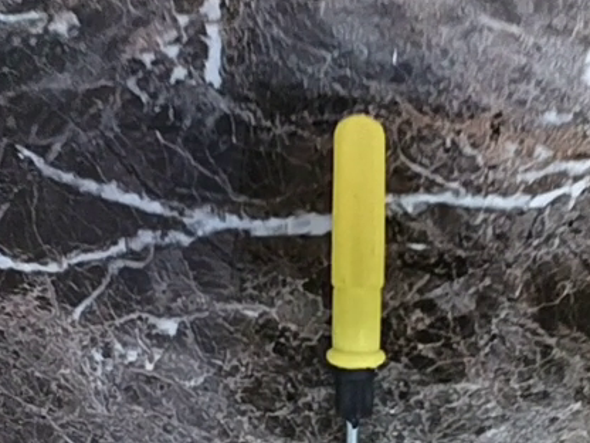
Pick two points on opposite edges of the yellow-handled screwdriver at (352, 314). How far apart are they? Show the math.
True span ≈ 1.5 cm
Edges: (332, 314), (380, 314)
Span in pixels = 380 − 332 = 48 px
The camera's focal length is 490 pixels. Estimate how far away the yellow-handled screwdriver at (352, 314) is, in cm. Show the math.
Distance = focal length × true span / span in pixels = 490 × 1.5 / 48 = 15.3 cm
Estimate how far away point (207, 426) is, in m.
0.169
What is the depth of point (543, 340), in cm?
16.7
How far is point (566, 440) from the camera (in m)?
0.167
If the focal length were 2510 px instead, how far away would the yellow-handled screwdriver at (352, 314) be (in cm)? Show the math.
Distance = focal length × true span / span in pixels = 2510 × 1.5 / 48 = 78.4 cm
